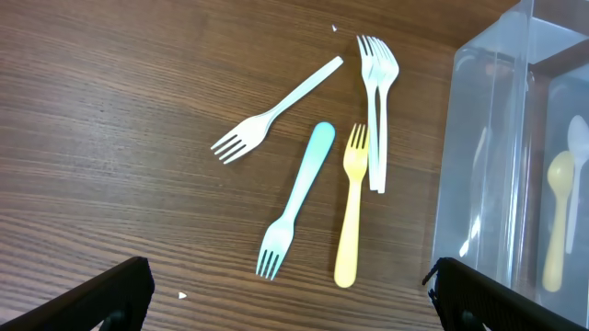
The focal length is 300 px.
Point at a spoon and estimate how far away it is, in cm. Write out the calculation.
Location: (561, 169)
Endpoints: (554, 291), (561, 152)
Apparent span = sqrt((561 - 554)**2 + (291 - 152)**2) = 139 px
True span ~ 16.3 cm
Depth = focal length * true span / apparent span = 300 * 16.3 / 139 = 35.2 cm
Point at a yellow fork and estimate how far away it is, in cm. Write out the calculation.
Location: (356, 147)
Endpoints: (342, 287), (359, 125)
Apparent span = sqrt((359 - 342)**2 + (287 - 125)**2) = 163 px
True span ~ 16.2 cm
Depth = focal length * true span / apparent span = 300 * 16.2 / 163 = 29.8 cm
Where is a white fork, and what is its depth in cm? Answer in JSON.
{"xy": [244, 137], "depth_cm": 28.4}
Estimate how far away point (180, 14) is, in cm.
28.8
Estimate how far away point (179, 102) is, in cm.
27.8
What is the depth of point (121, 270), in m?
0.081
